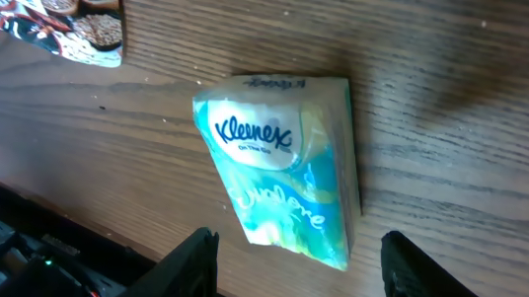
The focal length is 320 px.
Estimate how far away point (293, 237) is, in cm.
13.2
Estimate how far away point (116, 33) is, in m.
0.139
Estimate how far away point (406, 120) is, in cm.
11.3
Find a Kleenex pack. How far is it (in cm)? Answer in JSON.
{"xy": [274, 119], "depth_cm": 10.0}
